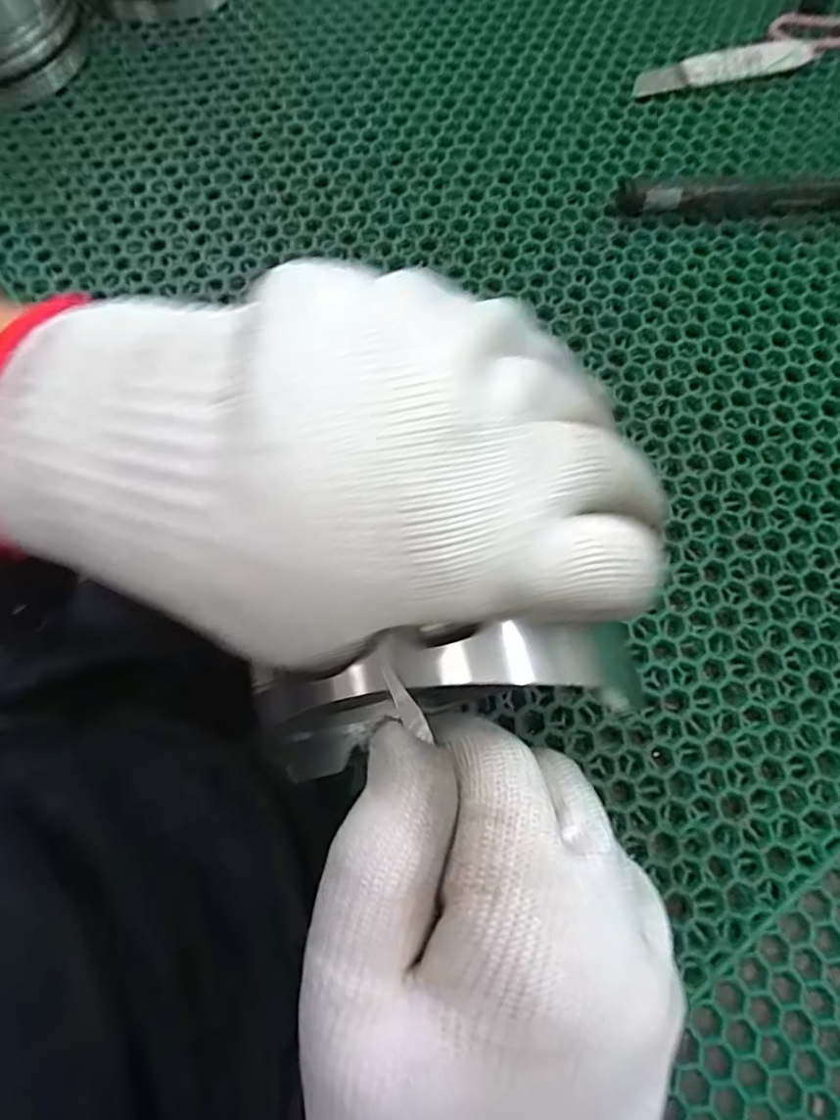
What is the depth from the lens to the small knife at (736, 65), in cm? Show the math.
Edges: (634, 82), (815, 50)
Actual span across the line of sight ~ 10.8 cm
Span in the image = sqrt((815 - 634)**2 + (82 - 50)**2) = 184 px
Focal length ~ 570 px
Distance = focal length * actual span / span in the image = 570 * 10.8 / 184 = 33.5 cm
